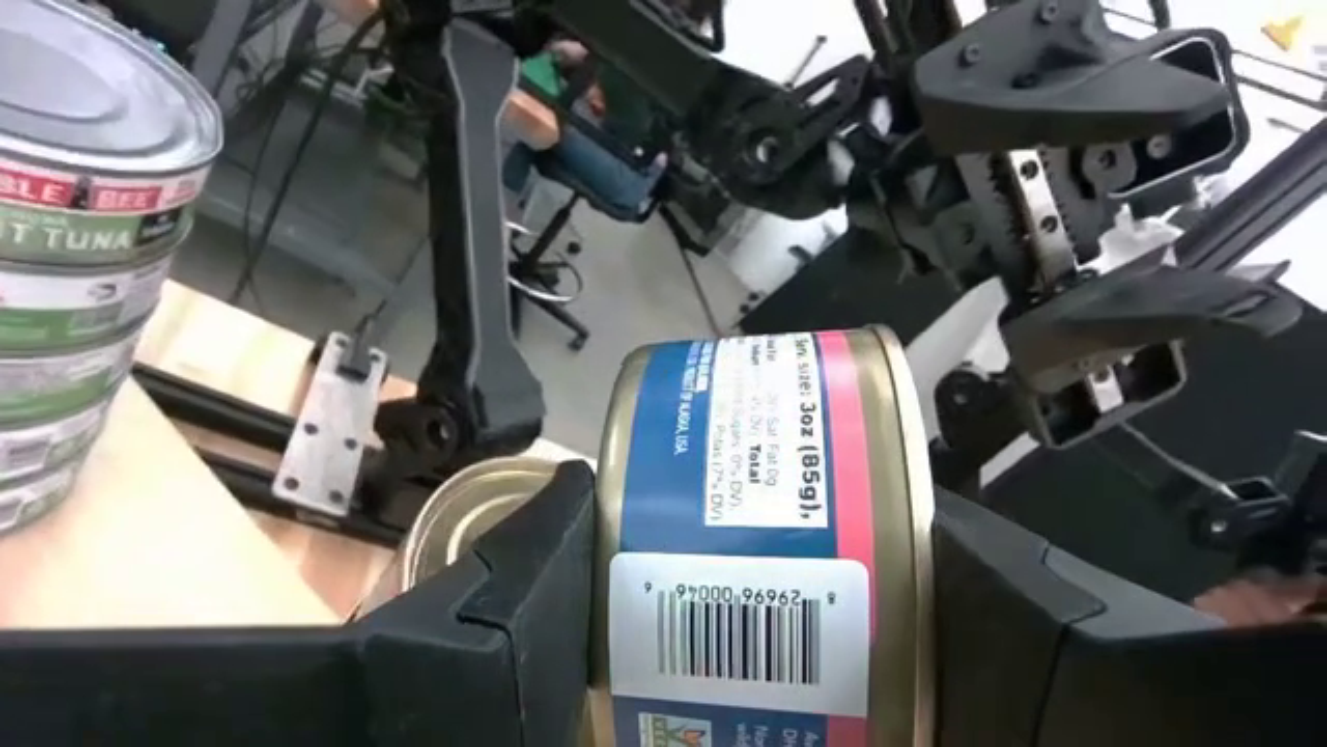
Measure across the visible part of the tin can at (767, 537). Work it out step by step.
Actual size: about 4.2 cm
Endpoints: (598, 537), (927, 537)
Size in pixels = 927 - 598 = 329 px
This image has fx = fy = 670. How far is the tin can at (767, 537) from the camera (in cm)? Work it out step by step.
Depth = focal length * actual size / size in pixels = 670 * 4.2 / 329 = 8.6 cm
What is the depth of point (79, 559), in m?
0.235
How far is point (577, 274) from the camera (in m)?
3.146
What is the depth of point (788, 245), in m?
4.349
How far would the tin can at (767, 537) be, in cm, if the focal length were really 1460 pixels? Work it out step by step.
Depth = focal length * actual size / size in pixels = 1460 * 4.2 / 329 = 18.6 cm
